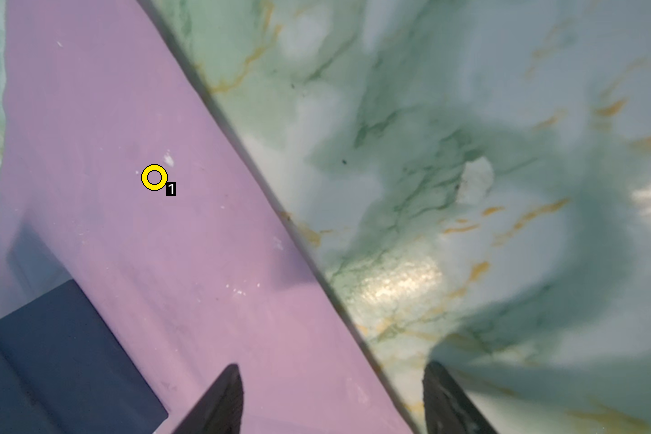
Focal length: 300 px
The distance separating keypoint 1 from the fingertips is 3.9 inches.
